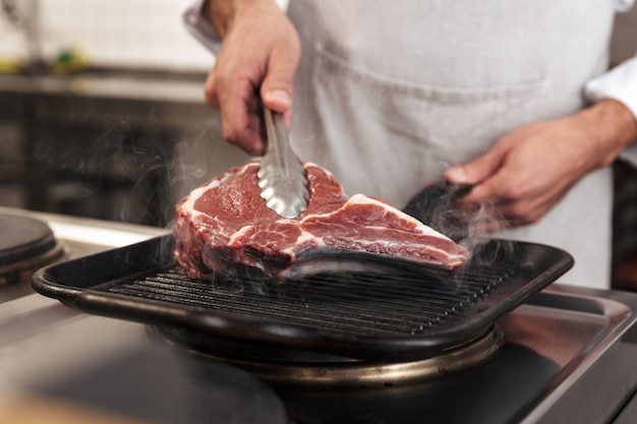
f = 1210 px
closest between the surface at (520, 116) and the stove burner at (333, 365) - the stove burner at (333, 365)
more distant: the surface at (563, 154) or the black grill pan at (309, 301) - the surface at (563, 154)
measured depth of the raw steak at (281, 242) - 0.853 m
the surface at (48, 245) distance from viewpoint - 0.980 m
